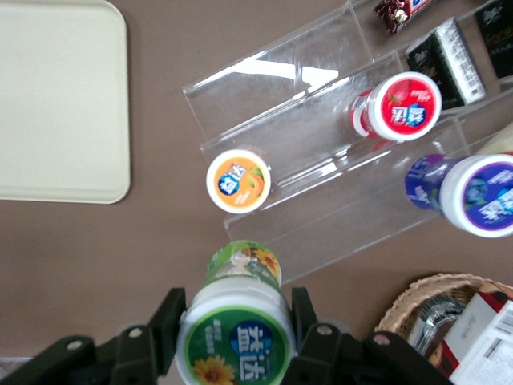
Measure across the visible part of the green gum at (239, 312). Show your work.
Physical span ≈ 4.6 cm
Endpoints: (183, 312), (288, 312)
Span in pixels = 288 - 183 = 105 px
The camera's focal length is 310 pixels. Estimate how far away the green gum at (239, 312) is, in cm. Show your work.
Distance from the camera = focal length * physical span / span in pixels = 310 * 4.6 / 105 = 13.6 cm
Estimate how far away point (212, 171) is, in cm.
26.3
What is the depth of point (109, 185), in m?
0.437
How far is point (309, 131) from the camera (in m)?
0.418
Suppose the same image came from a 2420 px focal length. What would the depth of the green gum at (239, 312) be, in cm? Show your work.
Distance from the camera = focal length * physical span / span in pixels = 2420 * 4.6 / 105 = 106.0 cm
